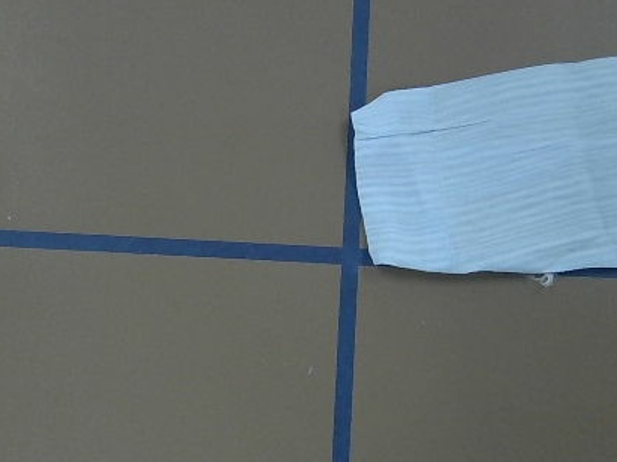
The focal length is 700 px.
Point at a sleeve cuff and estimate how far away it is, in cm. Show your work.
Pixel: (565, 162)
Edges: (561, 64), (574, 269)
Size in pixels = √((574 - 561)² + (269 - 64)²) = 205 px
Actual size ≈ 12.1 cm
Depth = focal length · actual size / size in pixels = 700 · 12.1 / 205 = 41.3 cm
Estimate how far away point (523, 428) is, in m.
0.393
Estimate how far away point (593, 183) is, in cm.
40.3
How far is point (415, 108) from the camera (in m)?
0.408
